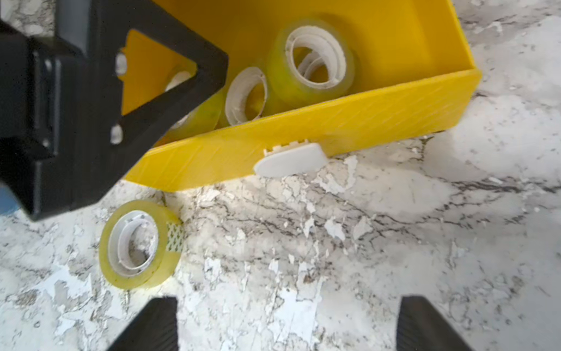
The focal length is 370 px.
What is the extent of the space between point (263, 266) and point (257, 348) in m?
0.04

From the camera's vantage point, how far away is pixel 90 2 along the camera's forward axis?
0.08m

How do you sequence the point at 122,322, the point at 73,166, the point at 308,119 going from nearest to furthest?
the point at 73,166, the point at 308,119, the point at 122,322

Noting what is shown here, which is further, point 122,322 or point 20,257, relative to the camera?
point 20,257

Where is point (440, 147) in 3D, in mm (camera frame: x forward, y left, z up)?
(206, -89, 16)

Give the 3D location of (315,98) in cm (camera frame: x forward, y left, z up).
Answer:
(19.3, -1.9, 3.9)

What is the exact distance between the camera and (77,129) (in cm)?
9.1

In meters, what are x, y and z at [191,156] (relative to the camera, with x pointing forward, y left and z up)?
(0.186, 0.045, 0.010)

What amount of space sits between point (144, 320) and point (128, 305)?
168mm

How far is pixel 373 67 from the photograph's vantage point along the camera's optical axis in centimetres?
22.1

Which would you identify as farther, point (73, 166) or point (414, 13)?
point (414, 13)

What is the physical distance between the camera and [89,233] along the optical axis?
10.17 inches

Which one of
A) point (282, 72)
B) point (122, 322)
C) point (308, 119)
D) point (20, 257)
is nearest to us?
point (308, 119)

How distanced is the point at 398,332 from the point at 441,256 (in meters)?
0.10

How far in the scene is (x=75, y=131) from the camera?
91mm

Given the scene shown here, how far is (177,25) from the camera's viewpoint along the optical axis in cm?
10.6

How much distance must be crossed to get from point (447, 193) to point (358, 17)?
0.12 m

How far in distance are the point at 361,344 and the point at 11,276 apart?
0.24 meters

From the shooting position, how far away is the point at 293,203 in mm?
223

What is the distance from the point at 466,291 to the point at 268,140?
0.387ft

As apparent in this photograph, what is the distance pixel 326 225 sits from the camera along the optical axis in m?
0.21

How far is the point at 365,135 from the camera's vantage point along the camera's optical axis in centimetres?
19.4

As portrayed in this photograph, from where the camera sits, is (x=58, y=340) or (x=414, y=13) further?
(x=58, y=340)
